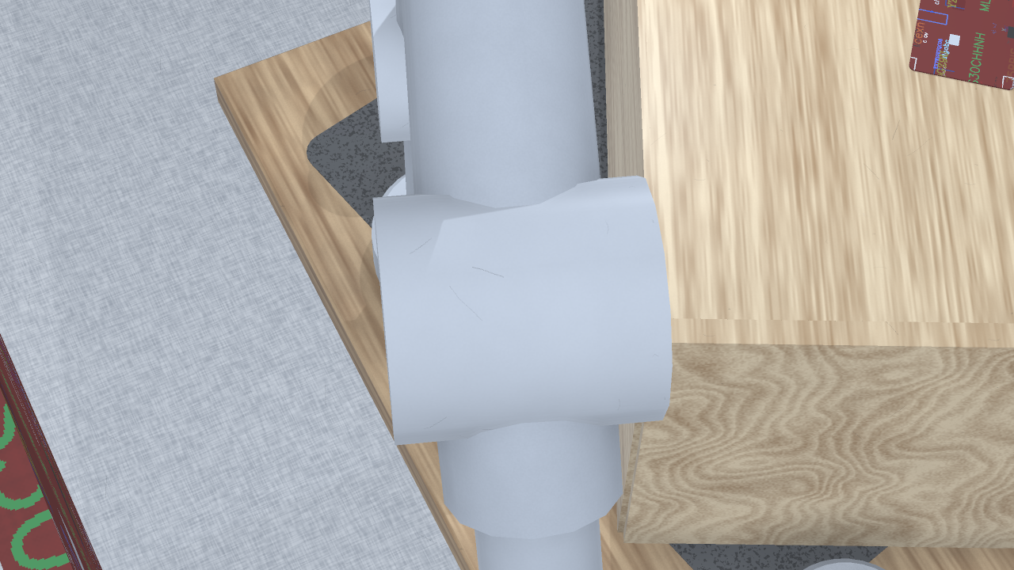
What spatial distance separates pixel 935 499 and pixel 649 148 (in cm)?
25.8

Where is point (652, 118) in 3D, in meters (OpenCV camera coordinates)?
(0.073, -0.084, 0.926)

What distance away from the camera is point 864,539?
104.4 cm

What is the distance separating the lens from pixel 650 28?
956mm

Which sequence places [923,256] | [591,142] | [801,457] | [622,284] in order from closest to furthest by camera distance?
1. [622,284]
2. [591,142]
3. [923,256]
4. [801,457]

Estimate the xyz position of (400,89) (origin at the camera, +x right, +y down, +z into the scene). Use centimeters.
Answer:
(-5.5, -10.1, 94.6)

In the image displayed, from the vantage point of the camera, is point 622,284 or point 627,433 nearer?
point 622,284

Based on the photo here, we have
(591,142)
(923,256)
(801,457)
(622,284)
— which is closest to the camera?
(622,284)

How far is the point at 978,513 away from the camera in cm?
101.3

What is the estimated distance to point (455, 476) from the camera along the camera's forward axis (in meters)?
0.615

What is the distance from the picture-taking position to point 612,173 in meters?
1.140

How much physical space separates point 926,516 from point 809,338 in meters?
0.210

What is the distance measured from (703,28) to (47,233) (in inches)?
48.64

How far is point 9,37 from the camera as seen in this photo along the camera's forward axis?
2174mm

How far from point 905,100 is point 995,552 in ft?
0.929

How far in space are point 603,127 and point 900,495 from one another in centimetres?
33.7

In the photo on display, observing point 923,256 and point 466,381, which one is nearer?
point 466,381

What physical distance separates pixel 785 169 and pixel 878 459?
0.542 feet

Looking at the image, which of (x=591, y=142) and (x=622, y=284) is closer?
(x=622, y=284)

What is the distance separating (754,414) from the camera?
36.08 inches

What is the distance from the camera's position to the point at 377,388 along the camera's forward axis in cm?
110.2

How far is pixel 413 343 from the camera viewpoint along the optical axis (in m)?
0.566

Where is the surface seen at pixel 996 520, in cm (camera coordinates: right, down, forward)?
(27.1, 13.1, 102.1)
